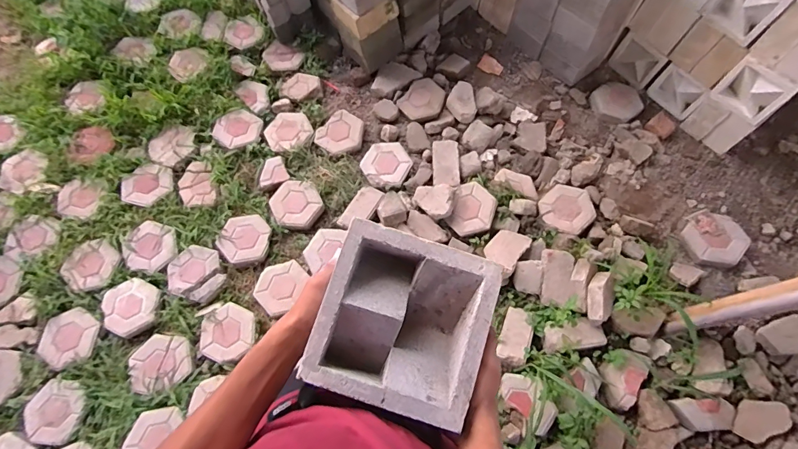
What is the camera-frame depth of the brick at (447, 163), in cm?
175.2
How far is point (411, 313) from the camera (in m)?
0.471
